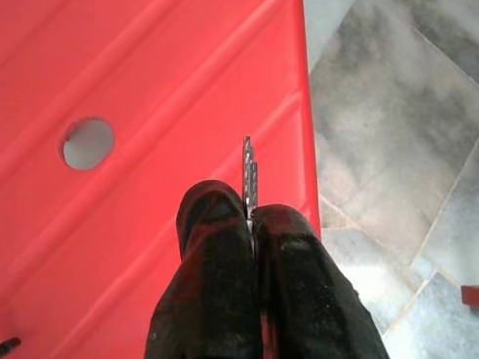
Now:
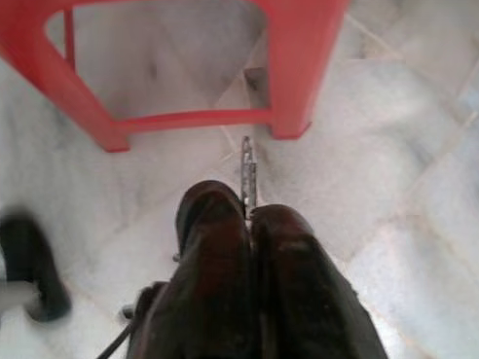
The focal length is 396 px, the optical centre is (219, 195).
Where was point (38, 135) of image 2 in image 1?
hidden
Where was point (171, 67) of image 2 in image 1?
hidden
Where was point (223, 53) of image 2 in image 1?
hidden
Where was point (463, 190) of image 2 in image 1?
[416, 353]
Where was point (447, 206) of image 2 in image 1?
out of view
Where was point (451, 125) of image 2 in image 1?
[404, 292]
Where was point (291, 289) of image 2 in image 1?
on the gripper
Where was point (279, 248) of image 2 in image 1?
on the gripper
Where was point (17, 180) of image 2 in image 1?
out of view
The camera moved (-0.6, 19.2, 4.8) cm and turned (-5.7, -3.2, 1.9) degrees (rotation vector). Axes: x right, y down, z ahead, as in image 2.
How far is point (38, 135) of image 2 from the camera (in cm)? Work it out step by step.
In image 1: hidden, so can't triangulate
Depth: about 62.3 cm
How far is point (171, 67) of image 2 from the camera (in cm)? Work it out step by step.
In image 1: hidden, so can't triangulate
Depth: about 61.6 cm
